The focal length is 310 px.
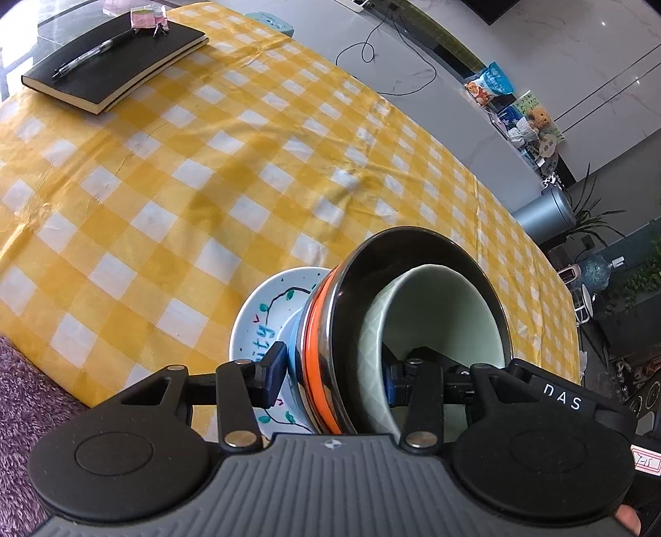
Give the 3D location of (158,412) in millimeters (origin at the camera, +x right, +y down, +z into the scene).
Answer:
(-43, 34, 62)

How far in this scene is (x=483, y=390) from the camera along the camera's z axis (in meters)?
0.079

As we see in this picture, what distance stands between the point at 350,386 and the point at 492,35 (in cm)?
174.8

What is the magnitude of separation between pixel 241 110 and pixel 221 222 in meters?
0.149

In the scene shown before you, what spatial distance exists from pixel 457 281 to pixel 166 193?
0.218 metres

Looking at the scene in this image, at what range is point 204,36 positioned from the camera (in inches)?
11.10

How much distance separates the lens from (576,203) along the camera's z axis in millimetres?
1518

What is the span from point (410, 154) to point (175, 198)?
1.143 ft

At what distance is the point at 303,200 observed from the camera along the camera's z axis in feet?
0.937

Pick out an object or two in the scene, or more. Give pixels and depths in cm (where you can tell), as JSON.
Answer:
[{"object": "yellow checked tablecloth", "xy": [206, 186], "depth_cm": 23.5}, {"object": "orange band", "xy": [313, 343]}, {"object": "pen", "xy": [93, 51]}, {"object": "white painted plate", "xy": [264, 313], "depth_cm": 20.8}]

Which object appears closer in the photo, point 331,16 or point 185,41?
point 185,41

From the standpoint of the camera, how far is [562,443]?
1.87 inches

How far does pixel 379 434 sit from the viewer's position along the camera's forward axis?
6.2 cm

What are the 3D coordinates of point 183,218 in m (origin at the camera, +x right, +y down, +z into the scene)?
(-0.114, -0.044, 0.215)

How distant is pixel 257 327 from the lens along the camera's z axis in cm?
20.1

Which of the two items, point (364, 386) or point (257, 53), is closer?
point (364, 386)

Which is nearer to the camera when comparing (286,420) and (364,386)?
(364,386)

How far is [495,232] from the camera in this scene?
493mm
